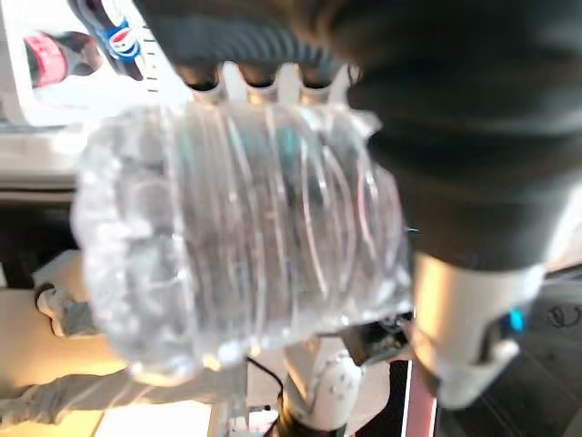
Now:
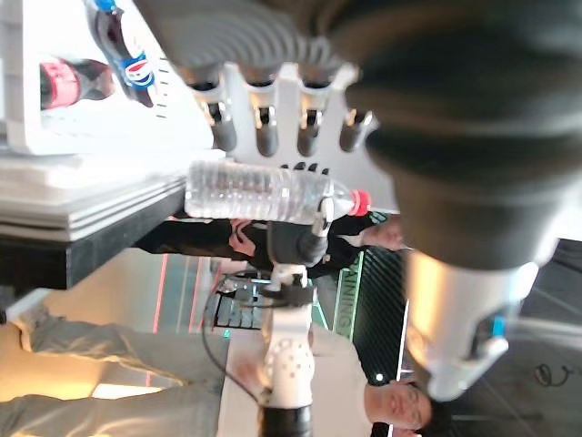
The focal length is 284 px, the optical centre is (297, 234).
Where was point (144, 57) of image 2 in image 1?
[126, 25]
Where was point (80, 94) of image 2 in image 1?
[67, 69]
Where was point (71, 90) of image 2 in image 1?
[58, 65]
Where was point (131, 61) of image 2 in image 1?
[114, 30]
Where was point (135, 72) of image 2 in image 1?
[119, 42]
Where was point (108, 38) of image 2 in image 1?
[87, 7]
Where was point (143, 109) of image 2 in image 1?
[133, 83]
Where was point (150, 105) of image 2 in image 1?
[140, 78]
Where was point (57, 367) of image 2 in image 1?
[91, 348]
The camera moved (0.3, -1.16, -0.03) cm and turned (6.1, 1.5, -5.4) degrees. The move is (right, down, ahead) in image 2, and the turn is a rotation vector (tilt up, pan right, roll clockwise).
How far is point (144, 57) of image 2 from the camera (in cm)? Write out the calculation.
In image 1: (126, 25)
Lens distortion: small
With the camera's turn undone = (126, 25) rotated by (-6.1, -1.5, 5.4) degrees = (146, 52)
Parallax in y = 52 - 57 = -5 px, too small to triangulate
Depth by eye ≈ 46.5 cm
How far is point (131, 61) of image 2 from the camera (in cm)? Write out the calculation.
In image 1: (114, 30)
Lens distortion: small
With the camera's turn undone = (114, 30) rotated by (-6.1, -1.5, 5.4) degrees = (134, 55)
Parallax in y = 55 - 61 = -6 px, too small to triangulate
Depth by eye ≈ 44.4 cm
